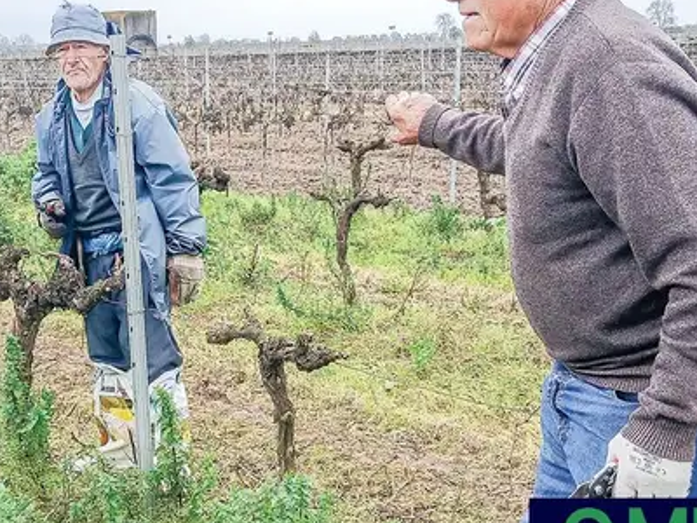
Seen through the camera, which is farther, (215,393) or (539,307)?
(215,393)

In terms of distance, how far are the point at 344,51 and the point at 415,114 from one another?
131 feet

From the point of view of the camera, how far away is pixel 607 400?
6.38 feet

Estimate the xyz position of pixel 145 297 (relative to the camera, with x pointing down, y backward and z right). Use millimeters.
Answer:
(134, -3725, -756)

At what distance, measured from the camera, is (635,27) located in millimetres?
1763

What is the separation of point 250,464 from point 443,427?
1.12 meters

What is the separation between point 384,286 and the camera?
26.5 feet

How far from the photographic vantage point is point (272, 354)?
3.83 meters

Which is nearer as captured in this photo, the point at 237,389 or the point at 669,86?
the point at 669,86

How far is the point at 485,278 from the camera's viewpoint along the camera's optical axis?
27.1ft

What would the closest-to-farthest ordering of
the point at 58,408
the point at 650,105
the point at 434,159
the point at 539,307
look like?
the point at 650,105 < the point at 539,307 < the point at 58,408 < the point at 434,159

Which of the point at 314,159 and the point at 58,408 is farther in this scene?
the point at 314,159

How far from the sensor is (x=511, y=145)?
193 centimetres

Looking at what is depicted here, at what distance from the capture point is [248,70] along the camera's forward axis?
38.5 metres

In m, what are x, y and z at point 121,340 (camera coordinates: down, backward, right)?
(0.32, -3.97, -0.91)

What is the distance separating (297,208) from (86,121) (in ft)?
22.9

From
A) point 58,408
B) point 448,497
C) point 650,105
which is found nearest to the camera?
point 650,105

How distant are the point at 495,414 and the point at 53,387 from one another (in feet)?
7.98

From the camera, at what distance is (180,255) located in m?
3.83

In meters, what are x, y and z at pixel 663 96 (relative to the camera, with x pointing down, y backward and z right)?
(-0.26, -1.67, 0.48)

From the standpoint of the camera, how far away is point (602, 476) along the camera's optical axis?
1.79 meters

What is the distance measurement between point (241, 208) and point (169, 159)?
22.8 ft

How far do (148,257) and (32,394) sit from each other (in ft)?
3.67
